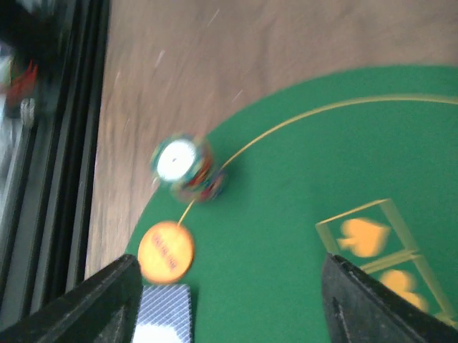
How far should I advance the hand so its fingertips are level with the orange BIG BLIND disc, in centimetres?
Around 11.2cm.

How far is the orange BIG BLIND disc laterally from where the fingertips are, in centimetres?
Left by 5.4cm.

